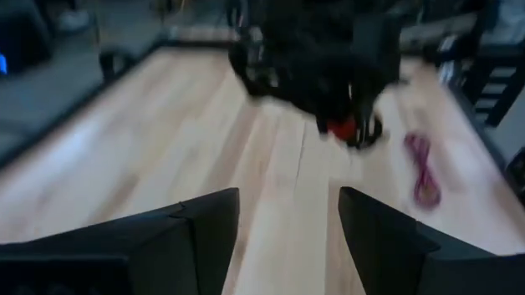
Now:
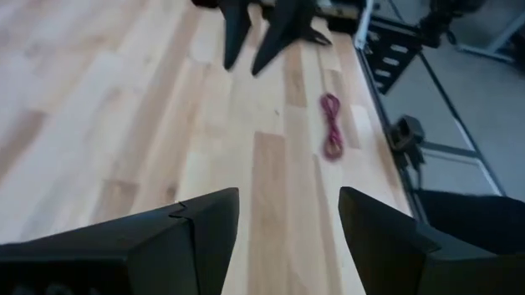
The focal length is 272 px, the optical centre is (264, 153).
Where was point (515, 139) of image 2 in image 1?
out of view
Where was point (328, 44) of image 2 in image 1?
[407, 83]
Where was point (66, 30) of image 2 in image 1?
[162, 106]
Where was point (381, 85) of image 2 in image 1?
[487, 116]
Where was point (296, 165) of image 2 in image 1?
hidden
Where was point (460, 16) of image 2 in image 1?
out of view
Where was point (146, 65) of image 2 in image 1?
[222, 126]
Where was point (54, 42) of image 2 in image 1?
[152, 116]
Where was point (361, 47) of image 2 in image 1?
[448, 80]
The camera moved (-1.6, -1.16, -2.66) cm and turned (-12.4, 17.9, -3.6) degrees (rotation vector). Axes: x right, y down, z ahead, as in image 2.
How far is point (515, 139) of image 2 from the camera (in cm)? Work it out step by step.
In image 1: out of view, so can't triangulate
Depth by eye ≈ 226.7 cm
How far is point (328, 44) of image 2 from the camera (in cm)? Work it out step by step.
In image 1: (407, 83)
Lens distortion: small
Without the rotation = (407, 83) rotated by (12.4, -17.9, 3.6) degrees = (323, 34)
Disparity in y = 34 − 44 = -10 px
Pixels from centre = 34 − 153 = -119 px
Depth = (focal length × move down − pixels from centre × move ahead) ÷ disparity = (272 × (-1.16) − (-119) × (-2.66)) ÷ (-10) = (-315.52 − 316.54) ÷ (-10) = -632.06 ÷ (-10) = 63.2 cm
